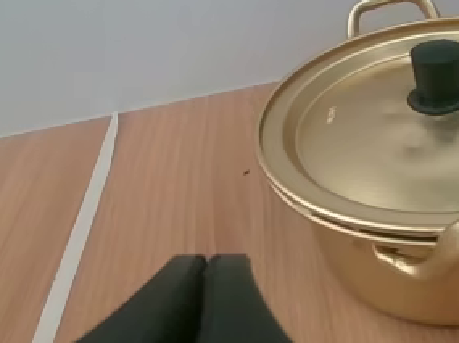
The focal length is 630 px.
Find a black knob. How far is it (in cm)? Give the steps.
Location: (438, 60)
Endpoints: (439, 41), (439, 113)
Size in pixels = 113 - 41 = 72 px
True size ≈ 3.1 cm
Depth = focal length × true size / size in pixels = 630 × 3.1 / 72 = 27.1 cm
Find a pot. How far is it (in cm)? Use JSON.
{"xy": [456, 157], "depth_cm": 24.8}
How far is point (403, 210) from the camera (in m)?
0.237
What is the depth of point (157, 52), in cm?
48.4
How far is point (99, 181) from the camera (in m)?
0.429
